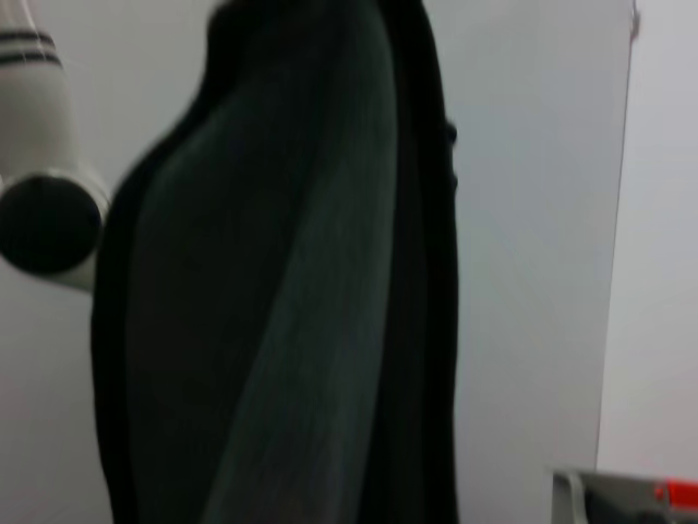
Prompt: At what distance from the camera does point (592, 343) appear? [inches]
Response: Approximately 34.5 inches.

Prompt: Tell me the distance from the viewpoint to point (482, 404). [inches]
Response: Approximately 32.2 inches.

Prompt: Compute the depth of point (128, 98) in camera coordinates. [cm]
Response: Approximately 75.5 centimeters.

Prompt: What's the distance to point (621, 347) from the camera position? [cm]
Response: Approximately 84.1 centimeters.

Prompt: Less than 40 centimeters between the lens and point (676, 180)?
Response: No.

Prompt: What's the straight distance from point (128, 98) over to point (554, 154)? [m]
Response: Approximately 0.549 meters.

